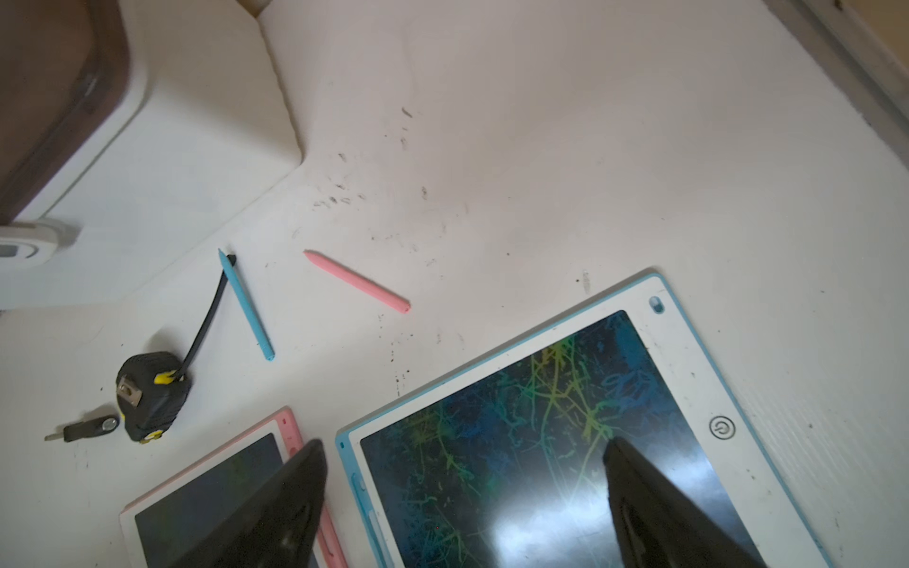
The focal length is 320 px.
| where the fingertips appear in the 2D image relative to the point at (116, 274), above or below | below |
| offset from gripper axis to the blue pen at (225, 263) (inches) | 9.2 to the left and 1.5 down |
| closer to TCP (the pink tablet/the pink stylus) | pink stylus |
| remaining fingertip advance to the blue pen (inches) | 8.8 |
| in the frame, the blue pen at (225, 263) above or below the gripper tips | above |
